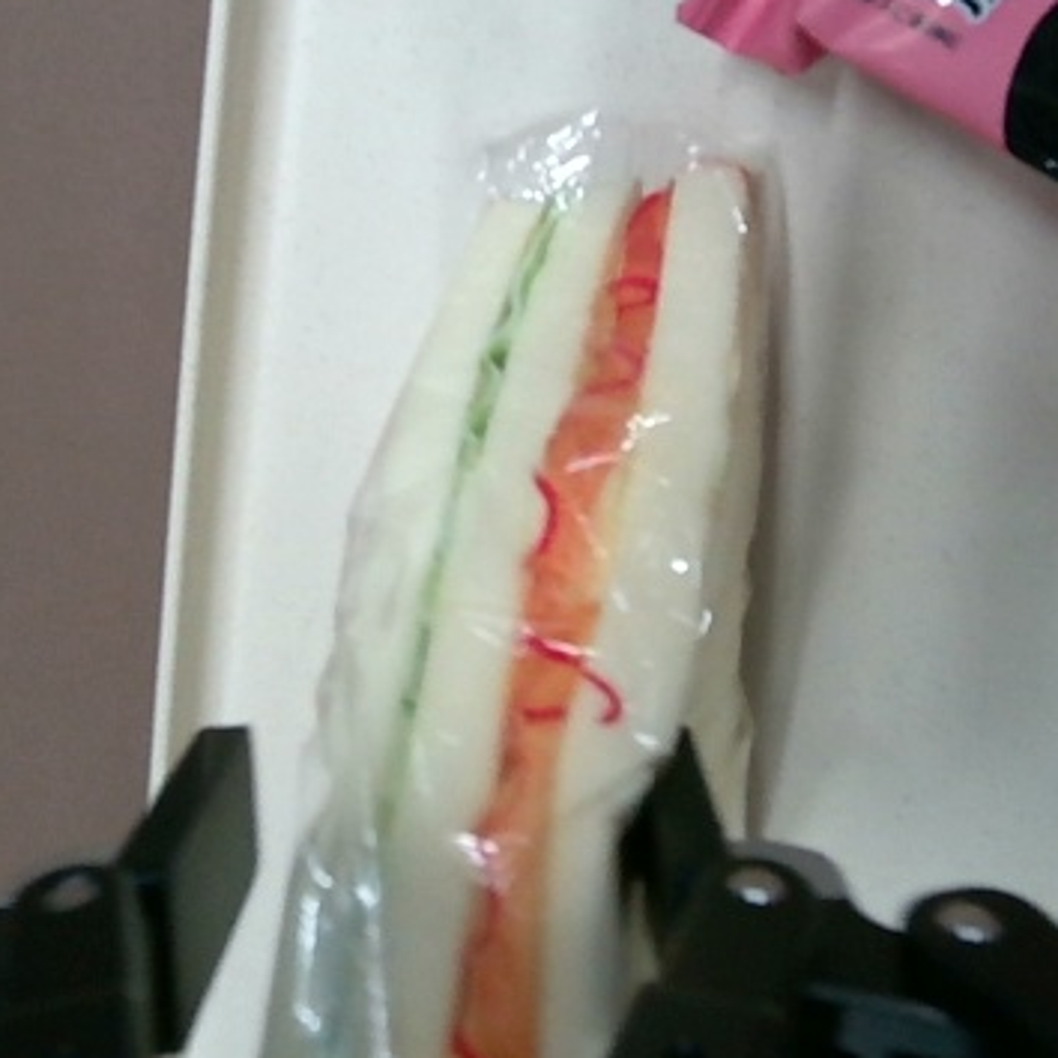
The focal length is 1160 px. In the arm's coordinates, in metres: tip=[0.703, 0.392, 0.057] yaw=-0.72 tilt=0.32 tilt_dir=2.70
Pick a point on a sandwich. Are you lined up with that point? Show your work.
Sandwich: pixel (560, 644)
Spot straight below the gripper: (452, 770)
Gap right in the picture ≈ 0.019 m
Gap up in the picture ≈ 0.024 m
Picture right, in the arm's axes = (cos(yaw), sin(yaw)) = (cos(-0.72), sin(-0.72)) = (0.752, -0.659)
Picture up, in the arm's axes = (-sin(yaw), cos(yaw)) = (0.659, 0.752)
Move = gap right × picture right + gap up × picture up = 0.019 × (0.752, -0.659) + 0.024 × (0.659, 0.752) = (0.030, 0.006) m
Goal = tip + move = (0.703, 0.392) + (0.030, 0.006) = (0.733, 0.398) m
Length of the move = √(0.030² + 0.006²) = 0.031 m
Lined up (within 0.02 m)? 0.031 ≥ 0.02, so no
